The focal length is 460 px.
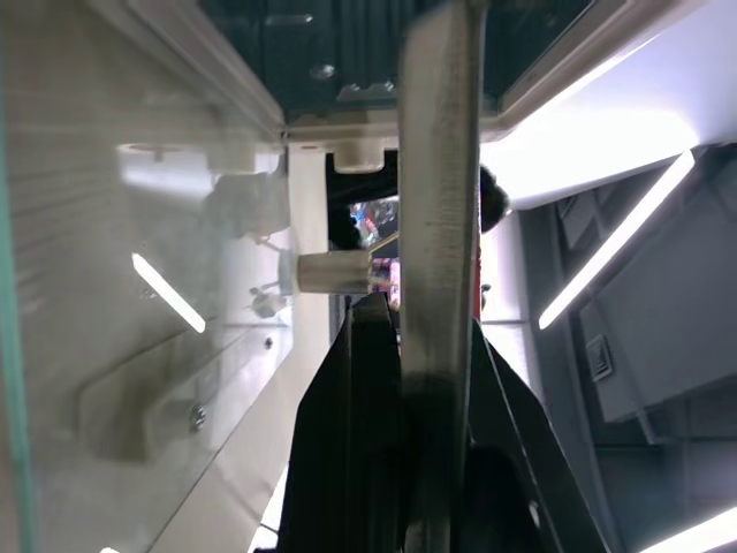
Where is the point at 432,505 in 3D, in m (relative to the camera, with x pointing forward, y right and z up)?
(0.062, 0.009, -0.031)

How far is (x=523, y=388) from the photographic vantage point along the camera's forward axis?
70 millimetres

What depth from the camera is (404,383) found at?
0.203ft

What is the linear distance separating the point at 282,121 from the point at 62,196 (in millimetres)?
228

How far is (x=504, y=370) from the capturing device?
0.242 feet

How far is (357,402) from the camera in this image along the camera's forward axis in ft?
0.211

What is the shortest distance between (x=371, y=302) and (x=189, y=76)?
167 mm

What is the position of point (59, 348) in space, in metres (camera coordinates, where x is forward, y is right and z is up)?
(0.125, -0.086, -0.020)

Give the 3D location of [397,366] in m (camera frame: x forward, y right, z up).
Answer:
(0.070, 0.005, -0.014)

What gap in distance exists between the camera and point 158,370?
0.575ft

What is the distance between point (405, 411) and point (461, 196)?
0.030 m

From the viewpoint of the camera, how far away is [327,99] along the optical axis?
0.310 metres

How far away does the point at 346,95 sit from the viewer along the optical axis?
303 millimetres

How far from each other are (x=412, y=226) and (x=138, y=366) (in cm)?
14.4

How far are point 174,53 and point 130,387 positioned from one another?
0.438ft

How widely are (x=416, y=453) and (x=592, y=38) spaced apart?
0.215 m

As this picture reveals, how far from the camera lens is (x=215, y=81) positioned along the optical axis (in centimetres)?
23.1

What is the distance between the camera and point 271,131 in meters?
0.322
